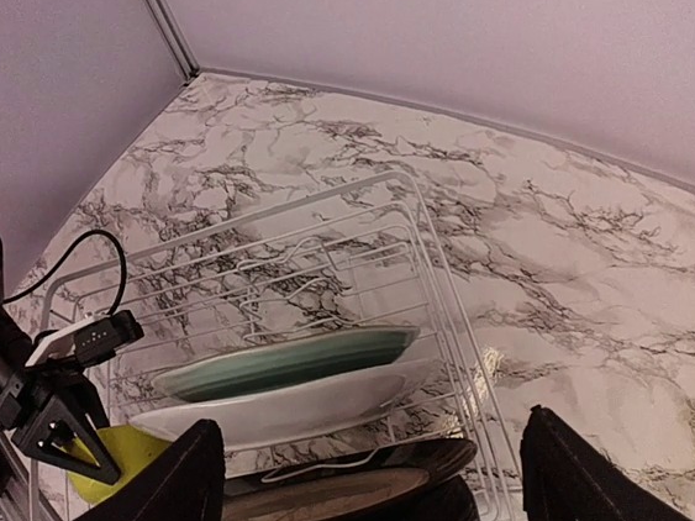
The gripper must shift which way to line up with the plate @ (256, 369), left or right? Tell me briefly. -> Left!
The rack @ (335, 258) is on the left or the right of the end effector? Answer in a sentence. -> That's left.
Along the approach axis only, how far from the fingertips to the rack? Roughly is fine. Tell me briefly. -> Close to 34 centimeters.
12 centimeters forward along the gripper axis — would that still leave it short of the plate @ (256, 369)? Answer yes or no. -> no
